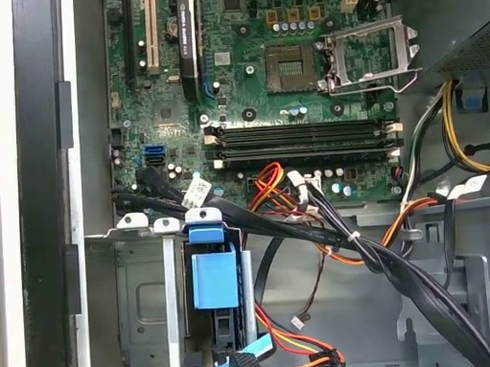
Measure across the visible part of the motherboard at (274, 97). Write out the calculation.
True size ≈ 24.4 cm
Edges: (109, 97), (394, 97)
Size in pixels = 394 − 109 = 285 px
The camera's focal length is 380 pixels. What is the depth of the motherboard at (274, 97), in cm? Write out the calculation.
Depth = focal length × true size ÷ size in pixels = 380 × 24.4 ÷ 285 = 32.5 cm
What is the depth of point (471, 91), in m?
0.328
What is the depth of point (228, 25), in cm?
33.2
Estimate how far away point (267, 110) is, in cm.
32.7
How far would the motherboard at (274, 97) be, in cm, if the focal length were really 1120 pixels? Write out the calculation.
Depth = focal length × true size ÷ size in pixels = 1120 × 24.4 ÷ 285 = 95.9 cm
